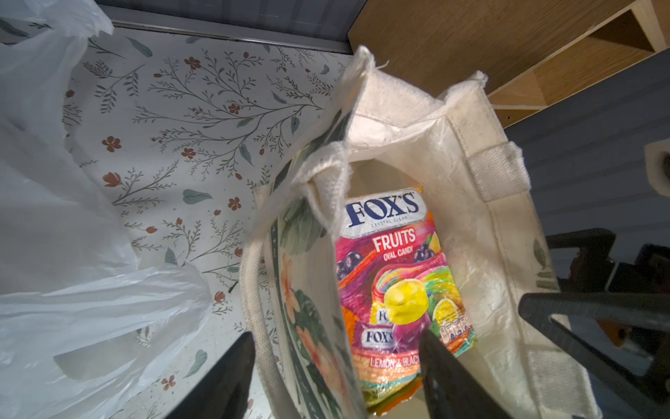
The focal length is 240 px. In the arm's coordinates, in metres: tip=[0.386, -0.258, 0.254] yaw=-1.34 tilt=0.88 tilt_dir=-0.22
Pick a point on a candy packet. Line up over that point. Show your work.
Candy packet: pixel (394, 282)
Where the gripper would land: (245, 307)
Offset right in the image ≈ 0.074 m
Offset up in the image ≈ 0.024 m
Image right, in the arm's axes = (cos(yaw), sin(yaw)) = (cos(-1.34), sin(-1.34)) = (0.229, -0.973)
Image up, in the arm's axes = (-sin(yaw), cos(yaw)) = (0.973, 0.229)
Move = offset right * image right + offset up * image up = 0.074 * (0.229, -0.973) + 0.024 * (0.973, 0.229) = (0.040, -0.067) m
New position = tip + move = (0.386, -0.258) + (0.040, -0.067) = (0.426, -0.325) m
Distance to move = sqrt(0.040^2 + (-0.067)^2) = 0.078 m
Lined up already (within 0.02 m)? 0.078 >= 0.02, so no
